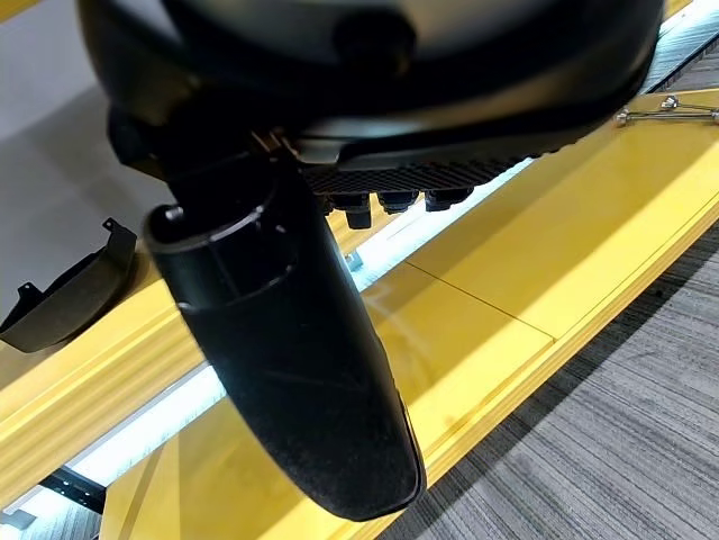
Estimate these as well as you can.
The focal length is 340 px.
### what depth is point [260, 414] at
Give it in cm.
9.0

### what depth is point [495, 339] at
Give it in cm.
54.3

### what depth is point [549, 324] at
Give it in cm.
52.1

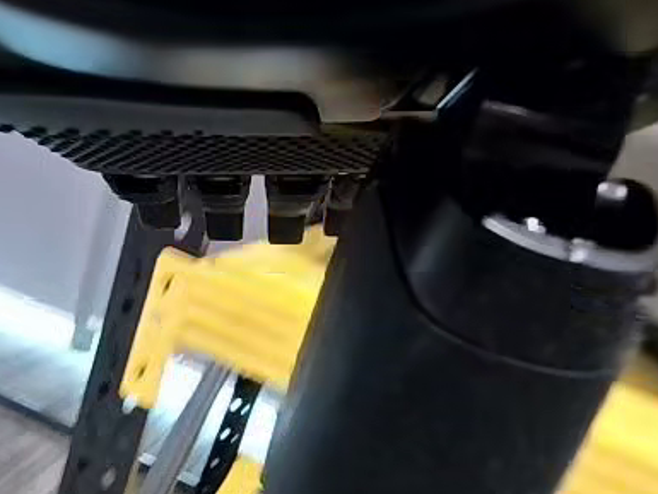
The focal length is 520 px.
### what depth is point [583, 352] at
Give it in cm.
7.0

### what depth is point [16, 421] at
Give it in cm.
86.9

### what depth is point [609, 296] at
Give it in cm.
6.7

